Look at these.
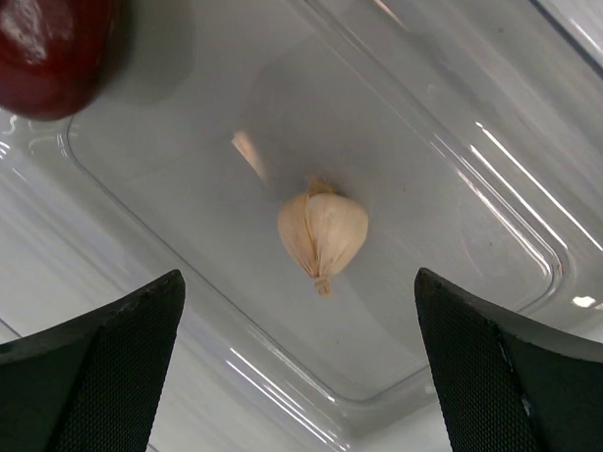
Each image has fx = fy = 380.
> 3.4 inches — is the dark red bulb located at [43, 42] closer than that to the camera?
no
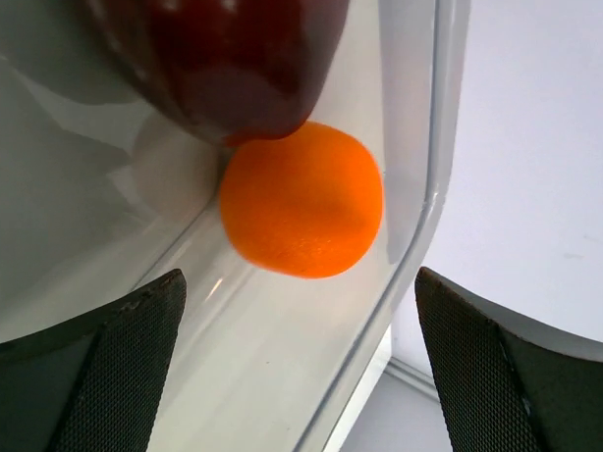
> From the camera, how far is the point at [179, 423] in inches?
9.1 inches
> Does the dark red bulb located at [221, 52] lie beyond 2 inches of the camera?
yes
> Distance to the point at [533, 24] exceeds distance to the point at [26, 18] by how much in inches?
4.4 inches
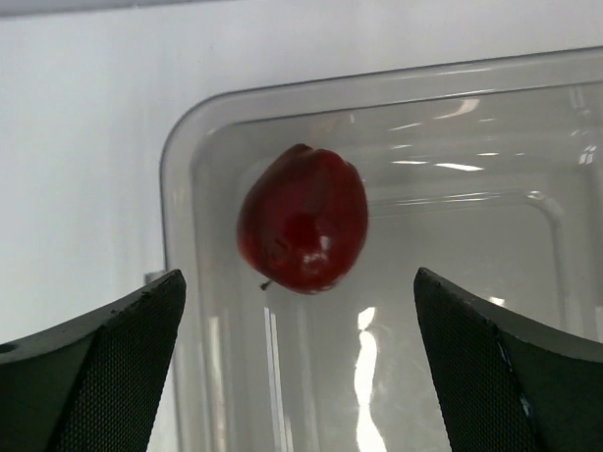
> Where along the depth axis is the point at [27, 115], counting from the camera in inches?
11.6 inches
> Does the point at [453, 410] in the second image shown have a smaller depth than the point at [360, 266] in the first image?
yes
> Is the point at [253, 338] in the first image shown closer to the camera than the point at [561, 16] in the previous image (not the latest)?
no
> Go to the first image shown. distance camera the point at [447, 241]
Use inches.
8.4 inches
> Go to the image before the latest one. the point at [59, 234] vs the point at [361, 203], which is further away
the point at [361, 203]
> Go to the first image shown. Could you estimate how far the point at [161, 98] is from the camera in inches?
8.9 inches
